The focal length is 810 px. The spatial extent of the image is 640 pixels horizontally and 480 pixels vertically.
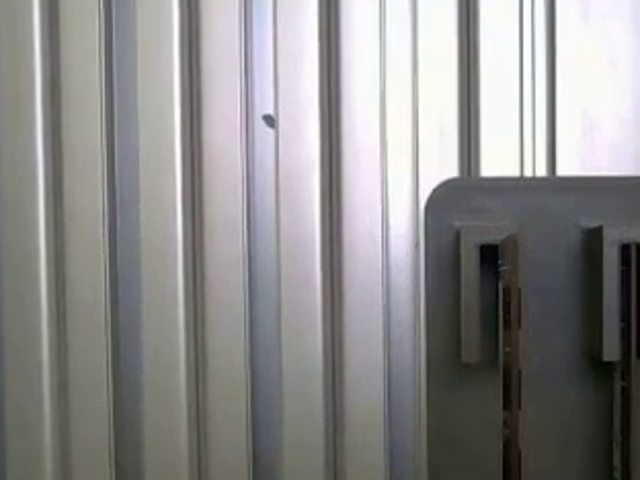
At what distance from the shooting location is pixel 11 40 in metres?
0.250

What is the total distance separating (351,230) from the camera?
0.234 metres

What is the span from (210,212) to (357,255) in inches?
1.72

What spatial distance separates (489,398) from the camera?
0.716ft

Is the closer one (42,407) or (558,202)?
(558,202)

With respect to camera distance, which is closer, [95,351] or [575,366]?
[575,366]

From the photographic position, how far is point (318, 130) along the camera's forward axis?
236 millimetres

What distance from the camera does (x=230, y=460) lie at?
0.235 meters

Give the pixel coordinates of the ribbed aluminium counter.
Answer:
(103, 327)

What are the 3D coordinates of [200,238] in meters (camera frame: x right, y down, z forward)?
(-0.033, 0.000, 0.240)

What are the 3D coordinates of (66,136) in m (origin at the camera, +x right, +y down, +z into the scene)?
(-0.070, -0.029, 0.246)

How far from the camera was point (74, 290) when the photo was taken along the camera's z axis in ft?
0.800

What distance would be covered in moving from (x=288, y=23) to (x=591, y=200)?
99 millimetres

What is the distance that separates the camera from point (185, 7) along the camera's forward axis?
244 millimetres

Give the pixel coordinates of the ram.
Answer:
(511, 415)

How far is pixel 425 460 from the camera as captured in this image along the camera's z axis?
0.739 feet

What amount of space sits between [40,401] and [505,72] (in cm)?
16.3

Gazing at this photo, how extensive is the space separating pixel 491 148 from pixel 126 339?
0.386 feet

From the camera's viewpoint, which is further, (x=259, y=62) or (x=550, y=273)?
(x=259, y=62)
